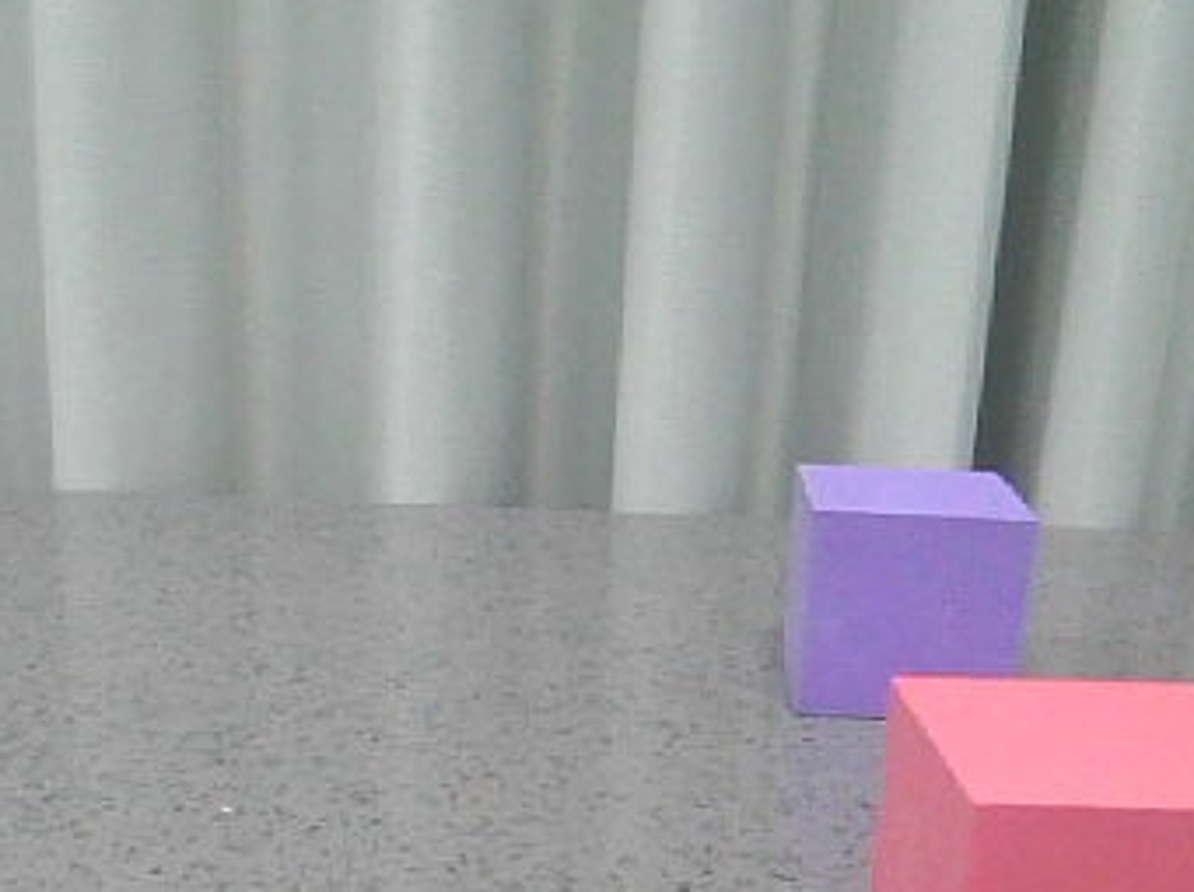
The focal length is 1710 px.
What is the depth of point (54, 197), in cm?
66.5
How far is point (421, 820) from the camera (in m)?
0.40
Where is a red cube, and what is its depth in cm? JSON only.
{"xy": [1097, 886], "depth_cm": 27.5}
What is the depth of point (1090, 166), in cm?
67.0
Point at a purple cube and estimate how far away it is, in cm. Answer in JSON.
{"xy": [912, 561], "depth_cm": 46.3}
